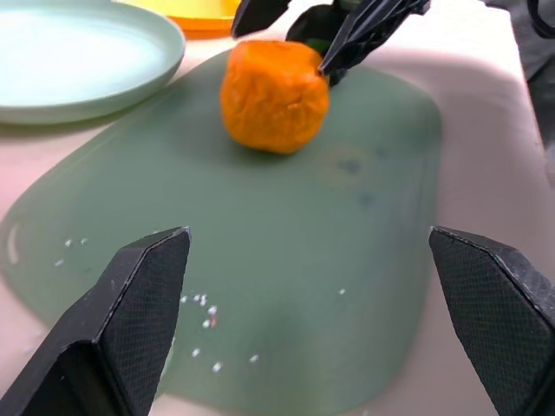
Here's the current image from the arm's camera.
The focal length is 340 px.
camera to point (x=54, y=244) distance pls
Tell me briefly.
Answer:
The camera sees point (x=54, y=244) at a depth of 16cm.
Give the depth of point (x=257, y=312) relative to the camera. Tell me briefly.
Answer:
Seen from the camera, point (x=257, y=312) lies at a depth of 15cm.
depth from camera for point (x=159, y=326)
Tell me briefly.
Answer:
Seen from the camera, point (x=159, y=326) lies at a depth of 8cm.
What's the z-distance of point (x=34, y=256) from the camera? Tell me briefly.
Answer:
Point (x=34, y=256) has a depth from the camera of 15cm.
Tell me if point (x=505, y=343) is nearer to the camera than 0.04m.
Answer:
No.
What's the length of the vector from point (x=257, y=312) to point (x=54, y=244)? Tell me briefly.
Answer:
The vector from point (x=257, y=312) to point (x=54, y=244) has a length of 10cm.
